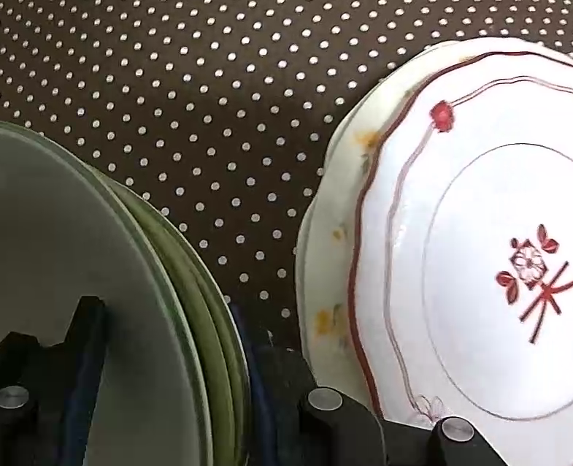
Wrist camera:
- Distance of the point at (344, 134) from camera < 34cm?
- Yes
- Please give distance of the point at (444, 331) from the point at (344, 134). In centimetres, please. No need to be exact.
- Approximately 8cm.
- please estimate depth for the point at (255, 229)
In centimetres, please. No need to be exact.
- That's 20cm.
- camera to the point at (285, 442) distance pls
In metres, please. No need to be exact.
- That's 0.08m.
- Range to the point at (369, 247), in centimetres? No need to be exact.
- Approximately 14cm.
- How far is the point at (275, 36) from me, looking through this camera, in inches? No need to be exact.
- Depth: 9in.
